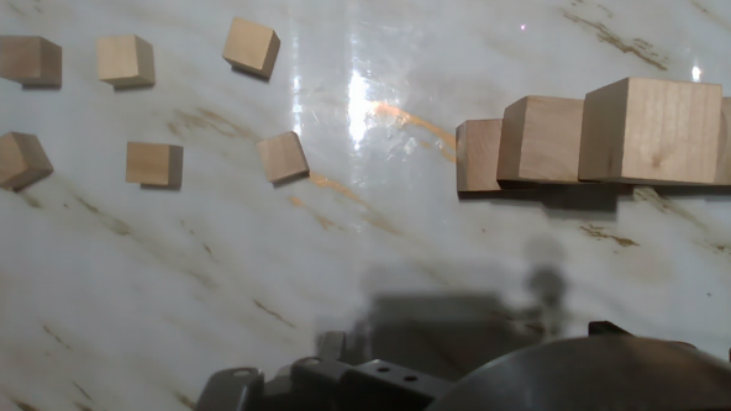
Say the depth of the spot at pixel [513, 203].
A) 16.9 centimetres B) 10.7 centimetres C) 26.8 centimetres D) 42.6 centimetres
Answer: D) 42.6 centimetres
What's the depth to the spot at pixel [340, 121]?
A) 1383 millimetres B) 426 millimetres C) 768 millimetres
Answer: B) 426 millimetres
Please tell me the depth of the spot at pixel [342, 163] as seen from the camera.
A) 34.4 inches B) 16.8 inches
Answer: B) 16.8 inches
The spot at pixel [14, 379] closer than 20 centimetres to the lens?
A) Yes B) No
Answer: B) No
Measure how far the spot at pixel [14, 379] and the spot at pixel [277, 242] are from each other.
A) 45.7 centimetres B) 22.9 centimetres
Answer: B) 22.9 centimetres
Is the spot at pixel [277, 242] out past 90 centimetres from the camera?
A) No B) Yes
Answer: A) No
